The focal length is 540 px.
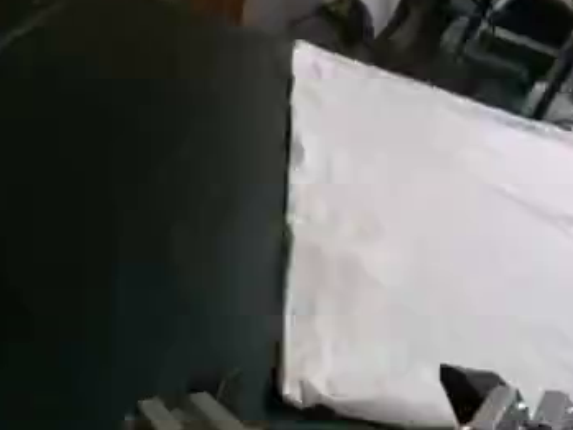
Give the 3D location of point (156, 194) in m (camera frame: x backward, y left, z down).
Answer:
(-0.324, 0.075, -0.012)

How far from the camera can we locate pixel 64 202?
29.5 centimetres

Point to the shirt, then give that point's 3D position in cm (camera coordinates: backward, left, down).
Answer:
(534, 276), at (-37.0, -17.5, 4.3)

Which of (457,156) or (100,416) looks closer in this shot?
(100,416)

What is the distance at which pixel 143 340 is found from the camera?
0.792 feet

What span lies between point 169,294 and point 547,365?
21.8 cm

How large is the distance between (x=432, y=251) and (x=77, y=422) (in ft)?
0.787

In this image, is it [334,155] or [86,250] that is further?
[334,155]

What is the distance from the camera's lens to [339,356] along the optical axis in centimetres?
26.8

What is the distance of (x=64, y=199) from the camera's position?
0.976 ft

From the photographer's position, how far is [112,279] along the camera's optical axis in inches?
10.38

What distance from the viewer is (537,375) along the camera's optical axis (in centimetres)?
29.5

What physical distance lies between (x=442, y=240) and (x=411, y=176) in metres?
0.075

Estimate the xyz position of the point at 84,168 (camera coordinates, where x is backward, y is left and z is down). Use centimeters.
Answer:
(-32.3, 11.7, -2.7)

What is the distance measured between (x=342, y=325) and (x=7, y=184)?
0.192 meters

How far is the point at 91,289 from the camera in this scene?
255 millimetres

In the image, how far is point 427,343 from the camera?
29.2 centimetres

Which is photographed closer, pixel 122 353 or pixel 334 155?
pixel 122 353
